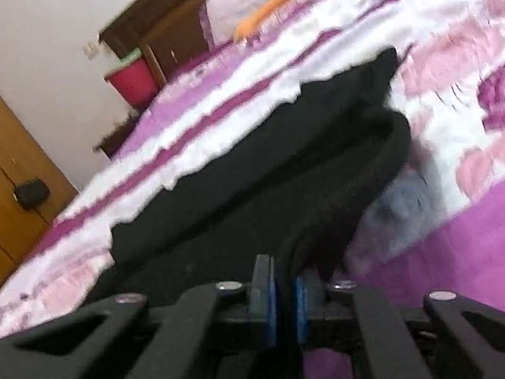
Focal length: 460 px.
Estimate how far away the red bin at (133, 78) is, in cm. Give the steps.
Real span ≈ 20.4 cm
Opposite edges: (121, 95), (149, 69)
Apparent span = √((149 - 121)² + (95 - 69)²) = 38 px
Distance = focal length · real span / apparent span = 460 · 20.4 / 38 = 246.9 cm
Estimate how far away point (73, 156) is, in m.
2.835
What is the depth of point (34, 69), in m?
2.589
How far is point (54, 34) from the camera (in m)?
2.475
